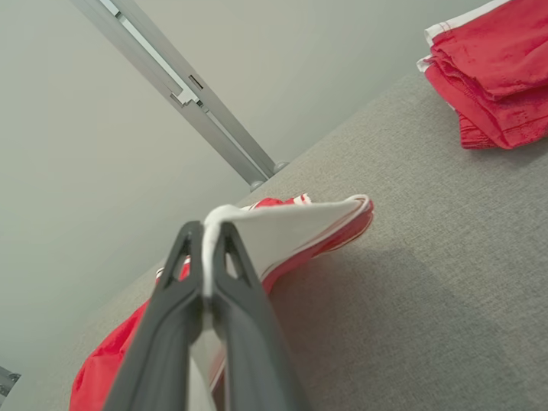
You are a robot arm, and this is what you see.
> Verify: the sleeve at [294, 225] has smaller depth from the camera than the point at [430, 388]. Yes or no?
Yes
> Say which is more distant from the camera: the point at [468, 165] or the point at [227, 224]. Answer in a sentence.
The point at [468, 165] is further.
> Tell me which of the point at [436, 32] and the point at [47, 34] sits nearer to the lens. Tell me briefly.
Going with the point at [436, 32].
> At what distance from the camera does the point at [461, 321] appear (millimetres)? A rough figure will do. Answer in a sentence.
The point at [461, 321] sits about 244 mm away.
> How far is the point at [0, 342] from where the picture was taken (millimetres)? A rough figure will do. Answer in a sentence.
That's 954 mm.
